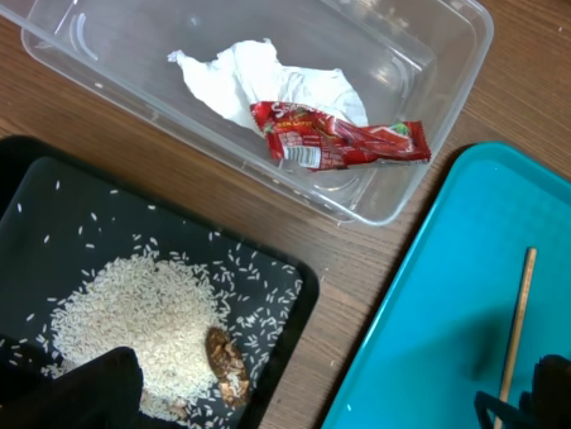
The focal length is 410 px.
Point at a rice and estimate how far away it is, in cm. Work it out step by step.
Position in the image: (144, 308)
Edge pixels: (62, 307), (203, 349)
Apparent size = √((203 − 62)² + (349 − 307)²) = 147 px
True size ≈ 12.0 cm
Distance = focal length × true size ÷ apparent size = 410 × 12.0 ÷ 147 = 33.5 cm
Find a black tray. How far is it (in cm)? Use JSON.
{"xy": [22, 167], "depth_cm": 32.9}
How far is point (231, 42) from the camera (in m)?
0.36
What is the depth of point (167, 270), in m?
0.35
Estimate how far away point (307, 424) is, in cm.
37.8
